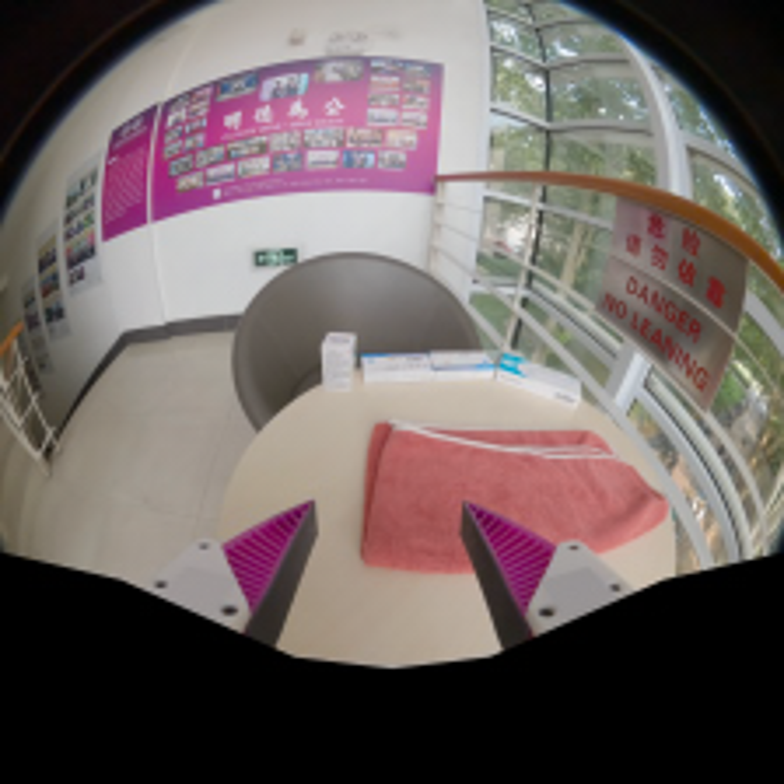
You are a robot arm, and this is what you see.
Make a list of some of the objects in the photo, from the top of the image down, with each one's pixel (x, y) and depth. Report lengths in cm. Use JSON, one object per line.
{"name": "green exit sign", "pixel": [271, 257], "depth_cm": 196.7}
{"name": "gray chair", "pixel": [390, 306], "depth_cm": 107.0}
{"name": "small white box", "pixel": [337, 348], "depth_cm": 41.3}
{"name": "small white box", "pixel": [376, 365], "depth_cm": 47.7}
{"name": "small white box", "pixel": [449, 365], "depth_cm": 49.1}
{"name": "small white box", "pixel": [516, 369], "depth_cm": 49.1}
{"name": "red towel", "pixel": [418, 484], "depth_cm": 30.3}

